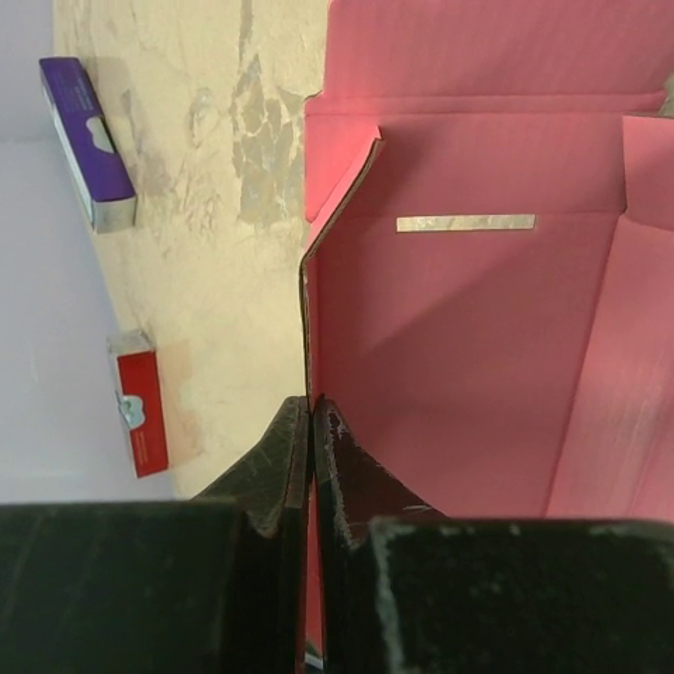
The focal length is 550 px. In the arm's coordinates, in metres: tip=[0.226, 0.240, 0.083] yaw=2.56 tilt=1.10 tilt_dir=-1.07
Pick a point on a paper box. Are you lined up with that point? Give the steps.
Paper box: at (562, 365)
Going straight down, the gripper lands at: (376, 392)
Gap right in the image ≈ 0.025 m
Gap up in the image ≈ 0.007 m
Image right, in the arm's axes = (cos(yaw), sin(yaw)) = (cos(2.56), sin(2.56)) = (-0.836, 0.549)
Image up, in the arm's axes = (-sin(yaw), cos(yaw)) = (-0.549, -0.836)
Move = gap right * image right + gap up * image up = 0.025 * (-0.836, 0.549) + 0.007 * (-0.549, -0.836) = (-0.025, 0.008) m
Target = tip + move = (0.226, 0.240) + (-0.025, 0.008) = (0.201, 0.248) m
Distance to move = sqrt((-0.025)^2 + 0.008^2) = 0.026 m
Lined up (within 0.02 m)? 0.026 >= 0.02, so no
